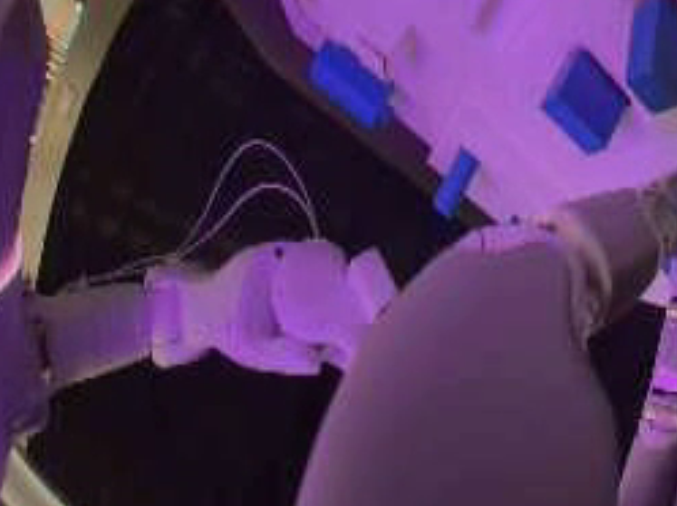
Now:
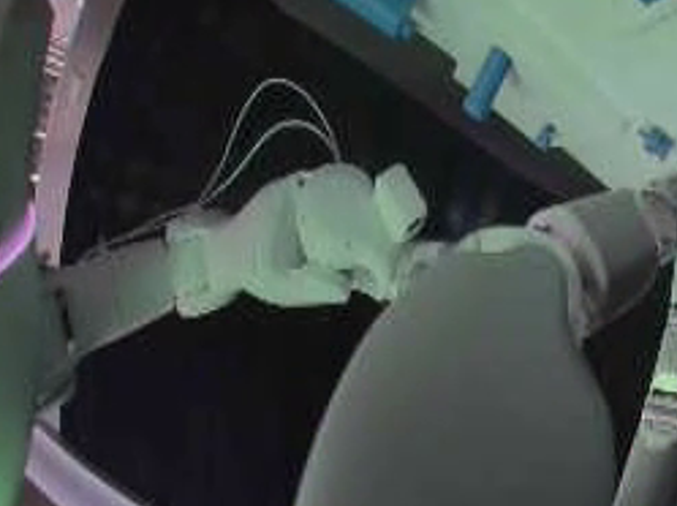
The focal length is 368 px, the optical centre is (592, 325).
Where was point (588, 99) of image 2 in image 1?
[550, 202]
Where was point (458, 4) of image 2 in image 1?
[431, 106]
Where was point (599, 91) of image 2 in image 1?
[559, 197]
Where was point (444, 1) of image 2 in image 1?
[418, 100]
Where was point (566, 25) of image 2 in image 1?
[527, 142]
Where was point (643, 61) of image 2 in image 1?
[596, 178]
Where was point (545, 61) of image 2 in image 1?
[509, 167]
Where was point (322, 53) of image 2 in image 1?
[306, 117]
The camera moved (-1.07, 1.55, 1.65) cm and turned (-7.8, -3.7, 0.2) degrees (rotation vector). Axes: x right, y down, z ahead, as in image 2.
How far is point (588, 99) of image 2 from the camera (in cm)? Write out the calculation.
Same point in image 1: (550, 202)
Lens distortion: too large to triangulate
Depth ≈ 21.6 cm
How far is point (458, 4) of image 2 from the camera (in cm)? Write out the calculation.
Same point in image 1: (431, 106)
Lens distortion: too large to triangulate
Depth ≈ 19.0 cm
